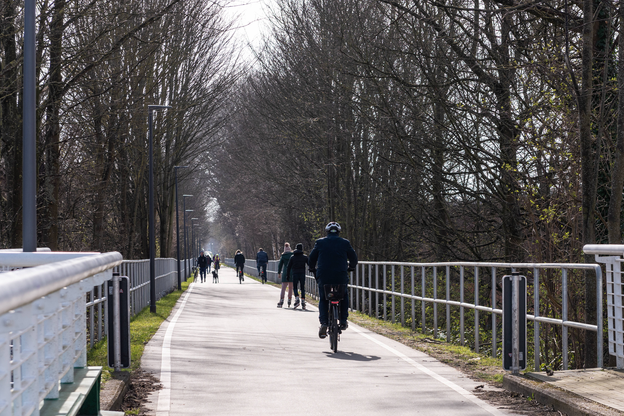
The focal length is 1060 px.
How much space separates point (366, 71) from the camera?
28339mm

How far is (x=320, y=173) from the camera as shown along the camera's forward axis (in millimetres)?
43907

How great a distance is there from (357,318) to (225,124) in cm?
3292

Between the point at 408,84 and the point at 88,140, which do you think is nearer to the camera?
the point at 408,84

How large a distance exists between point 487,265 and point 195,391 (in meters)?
5.21

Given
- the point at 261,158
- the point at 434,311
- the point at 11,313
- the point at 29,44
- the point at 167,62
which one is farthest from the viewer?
the point at 261,158

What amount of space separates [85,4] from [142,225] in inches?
1045

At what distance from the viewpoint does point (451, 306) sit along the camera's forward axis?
17.9 m

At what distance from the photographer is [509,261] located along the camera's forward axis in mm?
23418

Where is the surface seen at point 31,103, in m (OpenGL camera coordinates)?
(-3.21, 1.19, -12.35)

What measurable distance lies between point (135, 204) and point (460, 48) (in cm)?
2036

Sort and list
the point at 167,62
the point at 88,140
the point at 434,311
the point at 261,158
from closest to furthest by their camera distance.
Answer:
1. the point at 434,311
2. the point at 88,140
3. the point at 167,62
4. the point at 261,158

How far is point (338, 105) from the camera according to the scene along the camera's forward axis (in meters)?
35.8

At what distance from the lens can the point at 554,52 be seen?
1594cm

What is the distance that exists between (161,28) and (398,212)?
9851 millimetres

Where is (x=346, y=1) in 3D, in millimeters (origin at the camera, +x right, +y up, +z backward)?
(1118, 6626, -34269)

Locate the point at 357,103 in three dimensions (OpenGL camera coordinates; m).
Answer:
(1.29, 2.97, -30.11)

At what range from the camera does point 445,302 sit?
1727 centimetres

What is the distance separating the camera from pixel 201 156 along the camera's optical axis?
63036 millimetres

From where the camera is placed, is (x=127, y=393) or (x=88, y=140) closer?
(x=127, y=393)

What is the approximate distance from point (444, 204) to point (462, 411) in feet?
54.1

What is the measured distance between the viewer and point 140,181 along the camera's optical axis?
135 ft
